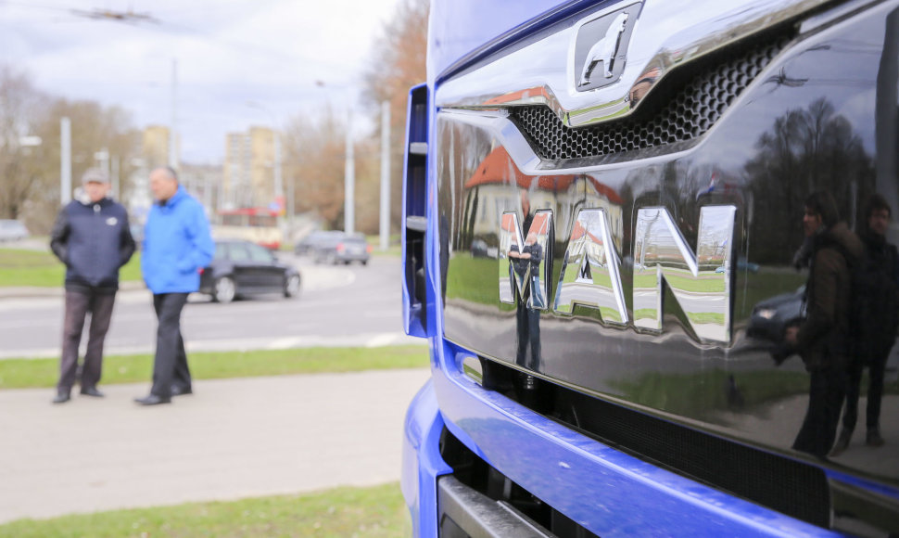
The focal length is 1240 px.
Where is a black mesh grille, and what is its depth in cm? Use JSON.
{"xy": [663, 113], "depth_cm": 343.4}
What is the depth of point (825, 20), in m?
3.142
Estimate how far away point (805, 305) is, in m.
3.159
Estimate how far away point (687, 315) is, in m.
3.316
